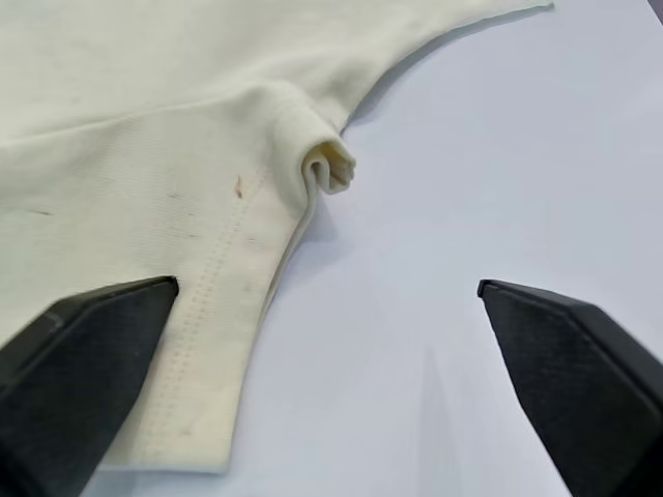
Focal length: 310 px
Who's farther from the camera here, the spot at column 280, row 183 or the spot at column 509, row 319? spot at column 280, row 183
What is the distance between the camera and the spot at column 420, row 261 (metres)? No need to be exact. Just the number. 0.14
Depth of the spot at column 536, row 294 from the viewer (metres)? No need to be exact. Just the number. 0.07
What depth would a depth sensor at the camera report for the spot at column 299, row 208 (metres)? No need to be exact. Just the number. 0.12
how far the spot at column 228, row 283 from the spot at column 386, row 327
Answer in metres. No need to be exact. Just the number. 0.06
